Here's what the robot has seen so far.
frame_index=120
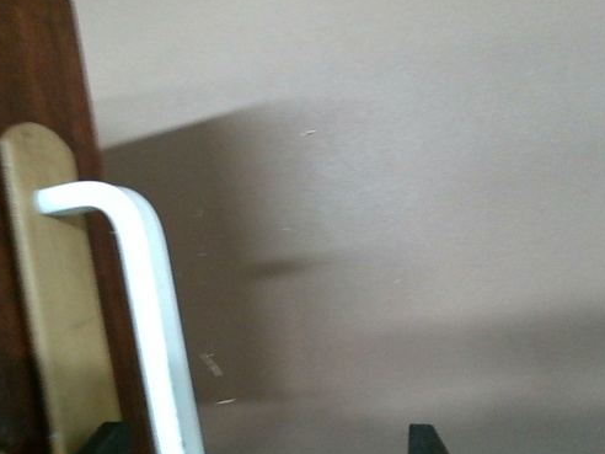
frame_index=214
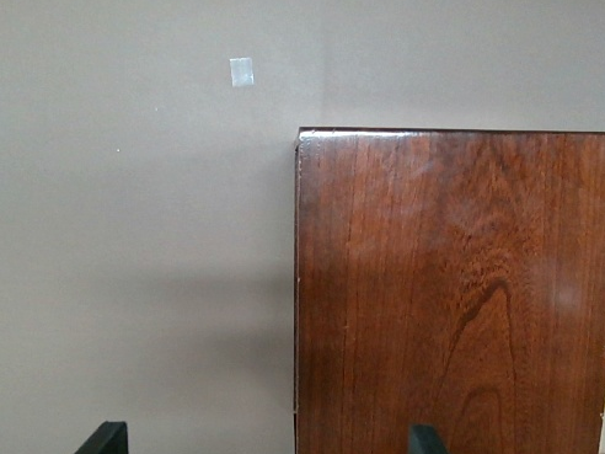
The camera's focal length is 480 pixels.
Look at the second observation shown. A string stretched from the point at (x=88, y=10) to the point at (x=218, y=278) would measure 13 inches.
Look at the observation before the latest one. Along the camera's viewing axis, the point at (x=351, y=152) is 11 inches out.
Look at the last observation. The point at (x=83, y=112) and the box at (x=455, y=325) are 18 inches apart.
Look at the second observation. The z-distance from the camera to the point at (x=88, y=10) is 21 inches.
